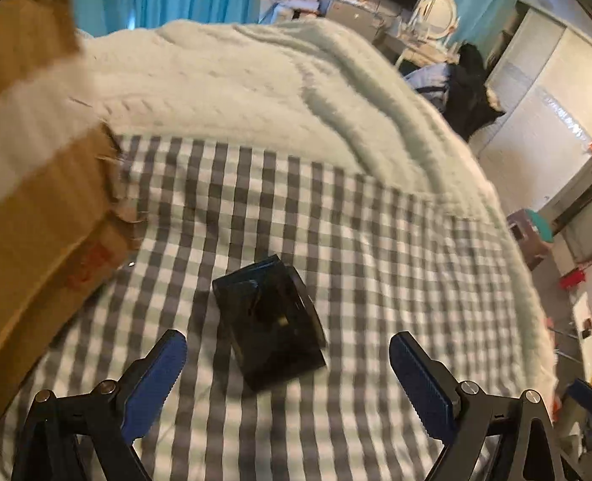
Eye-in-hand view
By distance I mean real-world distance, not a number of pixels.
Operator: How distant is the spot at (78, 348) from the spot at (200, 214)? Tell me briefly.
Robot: Roughly 5.4in in a straight line.
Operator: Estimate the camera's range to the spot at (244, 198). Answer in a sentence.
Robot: It's 7.7in away.
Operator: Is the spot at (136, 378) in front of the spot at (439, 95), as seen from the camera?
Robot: yes
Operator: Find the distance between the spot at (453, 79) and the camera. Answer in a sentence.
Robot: It's roughly 43.8in from the lens.
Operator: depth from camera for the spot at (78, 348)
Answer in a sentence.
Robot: It's 4.5in away.
